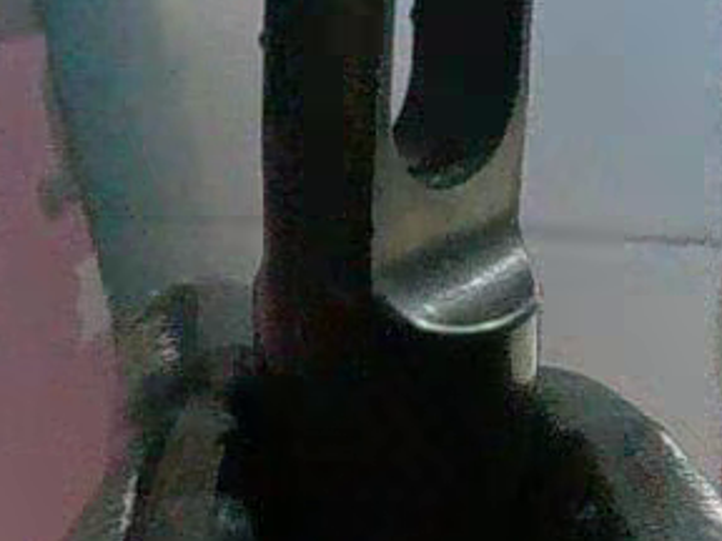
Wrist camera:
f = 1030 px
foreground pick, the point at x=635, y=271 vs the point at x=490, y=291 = The point at x=490, y=291.
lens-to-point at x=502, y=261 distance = 0.074 metres.
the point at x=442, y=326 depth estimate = 0.070 metres.
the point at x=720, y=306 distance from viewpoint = 0.442 metres.
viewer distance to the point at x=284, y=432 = 0.074 metres.
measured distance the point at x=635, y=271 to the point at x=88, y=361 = 0.242 metres.
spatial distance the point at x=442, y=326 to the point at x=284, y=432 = 0.014 metres.
